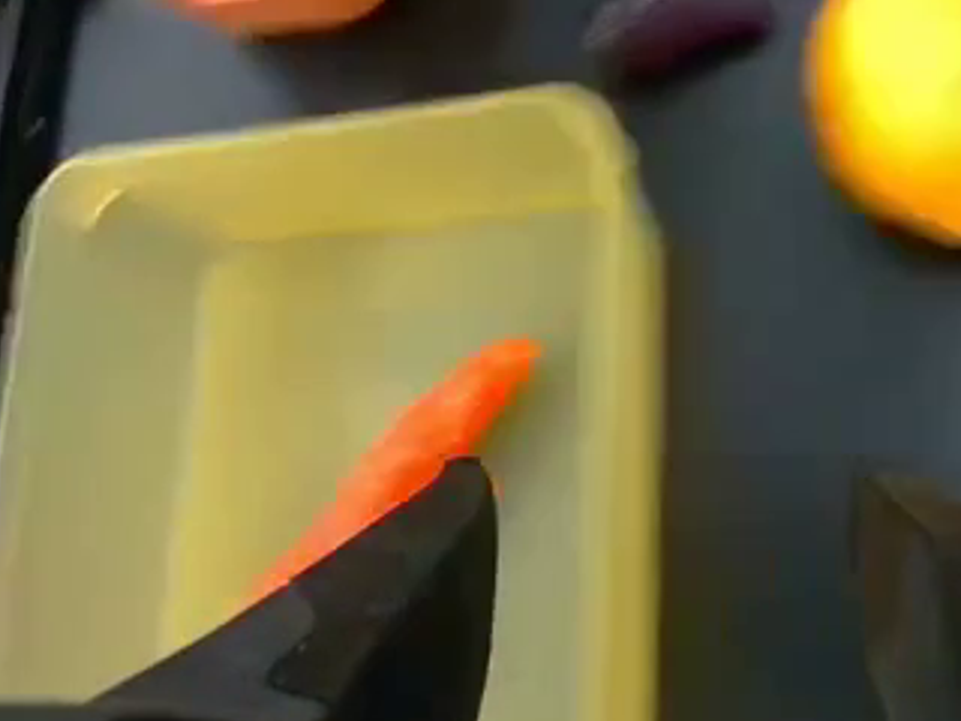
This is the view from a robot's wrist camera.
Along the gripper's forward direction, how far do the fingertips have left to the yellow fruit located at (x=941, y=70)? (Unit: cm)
approximately 13.4 centimetres
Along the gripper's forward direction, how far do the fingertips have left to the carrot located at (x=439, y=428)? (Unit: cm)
approximately 15.5 centimetres
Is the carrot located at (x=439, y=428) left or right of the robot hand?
left
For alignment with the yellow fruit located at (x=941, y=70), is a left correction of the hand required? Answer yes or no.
no
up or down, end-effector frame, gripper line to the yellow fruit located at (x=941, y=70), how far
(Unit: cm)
up: 3.5 centimetres
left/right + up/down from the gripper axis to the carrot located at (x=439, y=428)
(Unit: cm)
left: 5.2 centimetres, down: 6.6 centimetres
